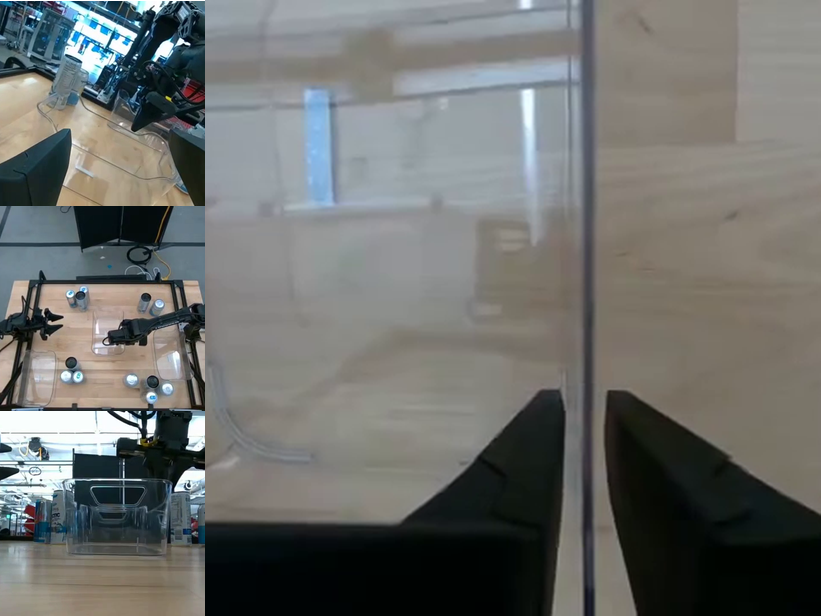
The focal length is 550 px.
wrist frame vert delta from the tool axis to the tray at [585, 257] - up: 6 millimetres
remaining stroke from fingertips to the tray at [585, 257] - 92 millimetres
